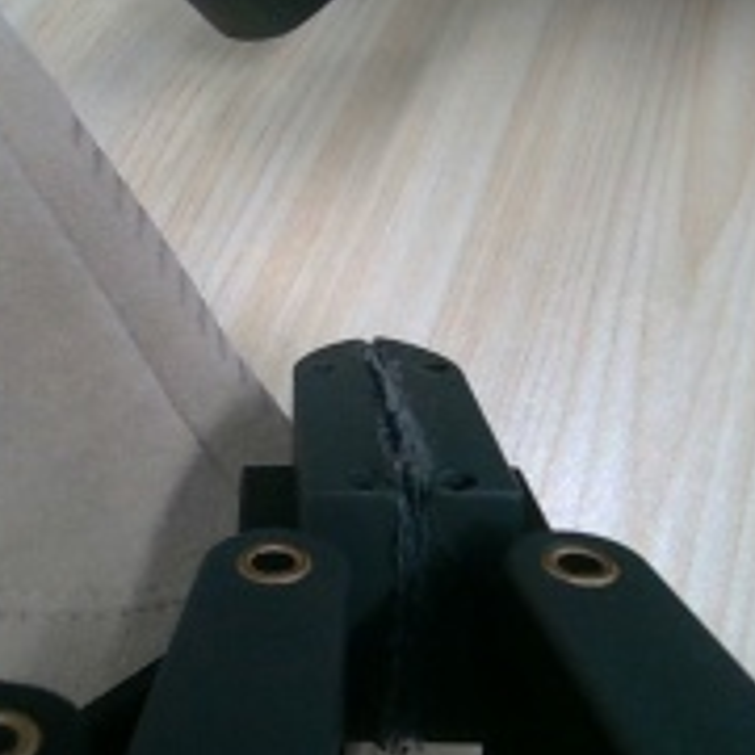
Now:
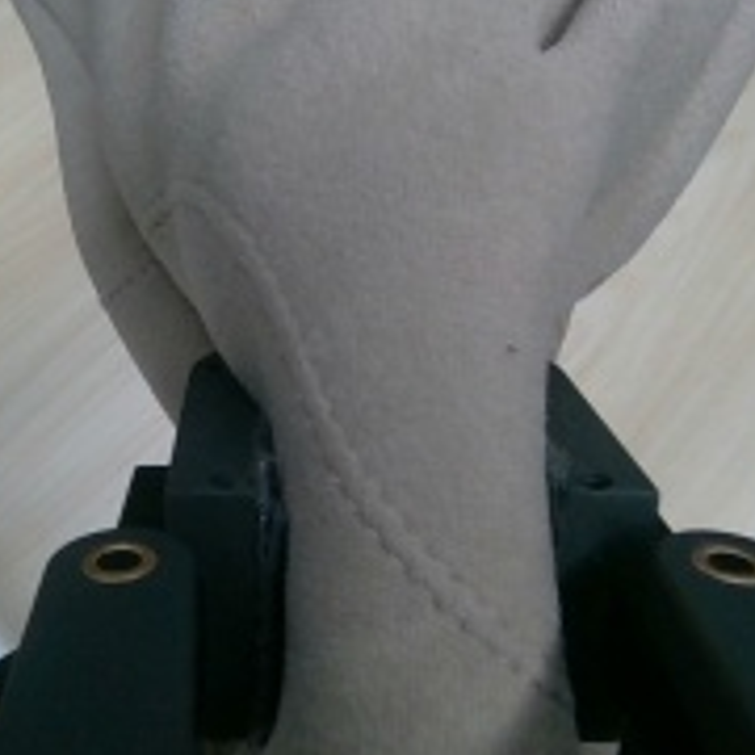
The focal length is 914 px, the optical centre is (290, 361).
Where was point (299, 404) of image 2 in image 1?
moved
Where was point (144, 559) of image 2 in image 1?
on the gripper
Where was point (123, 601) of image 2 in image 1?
on the gripper
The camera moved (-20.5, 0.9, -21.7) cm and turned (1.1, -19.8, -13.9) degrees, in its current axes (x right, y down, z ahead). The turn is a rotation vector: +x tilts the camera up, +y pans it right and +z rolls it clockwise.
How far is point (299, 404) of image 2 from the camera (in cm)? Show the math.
Match in image 1: it moved, so can't triangulate
Estimated depth ~ 8.5 cm
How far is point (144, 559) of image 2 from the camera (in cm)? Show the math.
Match in image 1: it moves with the camera, so can't triangulate
Estimated depth ~ 7.3 cm
